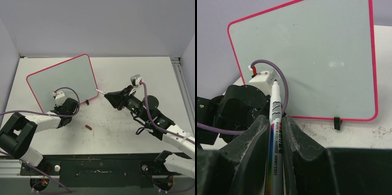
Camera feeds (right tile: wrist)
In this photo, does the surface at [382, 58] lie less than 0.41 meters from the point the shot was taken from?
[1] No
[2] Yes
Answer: 1
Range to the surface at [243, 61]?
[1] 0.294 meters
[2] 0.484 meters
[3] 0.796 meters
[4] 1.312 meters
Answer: 2
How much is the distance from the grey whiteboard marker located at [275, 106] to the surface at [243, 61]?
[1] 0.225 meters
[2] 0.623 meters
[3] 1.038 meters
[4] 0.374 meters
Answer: 4
